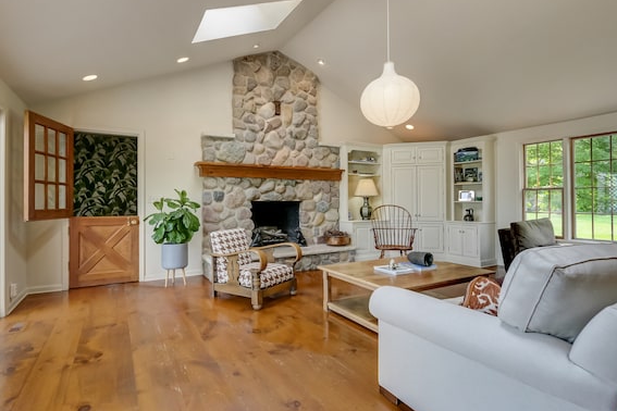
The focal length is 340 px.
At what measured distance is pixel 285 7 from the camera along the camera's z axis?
4.21 meters

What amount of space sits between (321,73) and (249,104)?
1.48m

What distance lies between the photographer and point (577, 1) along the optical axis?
3.26 meters

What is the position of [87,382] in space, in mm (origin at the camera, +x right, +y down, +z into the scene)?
(-1377, 1100, 2103)

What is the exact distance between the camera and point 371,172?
22.4 feet

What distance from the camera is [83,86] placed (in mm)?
4074

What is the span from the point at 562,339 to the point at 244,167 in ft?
15.2

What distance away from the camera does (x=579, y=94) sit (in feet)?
14.6

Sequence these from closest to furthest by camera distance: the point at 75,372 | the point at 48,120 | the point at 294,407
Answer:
1. the point at 294,407
2. the point at 75,372
3. the point at 48,120

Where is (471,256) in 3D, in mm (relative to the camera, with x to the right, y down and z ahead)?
(2747, 850, 5917)

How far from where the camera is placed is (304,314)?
3431 mm

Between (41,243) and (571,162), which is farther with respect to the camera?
(571,162)

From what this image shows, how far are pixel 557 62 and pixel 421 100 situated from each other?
193cm

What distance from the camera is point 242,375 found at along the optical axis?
7.27ft

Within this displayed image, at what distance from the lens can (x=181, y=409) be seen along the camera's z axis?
1.85 m

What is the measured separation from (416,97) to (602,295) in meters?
2.11

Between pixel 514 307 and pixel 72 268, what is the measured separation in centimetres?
495

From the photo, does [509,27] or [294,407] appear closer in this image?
[294,407]

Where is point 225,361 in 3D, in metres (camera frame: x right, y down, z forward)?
(-0.58, 1.10, 2.41)

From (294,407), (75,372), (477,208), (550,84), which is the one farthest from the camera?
(477,208)

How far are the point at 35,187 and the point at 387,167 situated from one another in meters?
5.36

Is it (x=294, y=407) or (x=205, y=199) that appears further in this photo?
(x=205, y=199)

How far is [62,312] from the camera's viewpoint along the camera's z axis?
11.3 feet
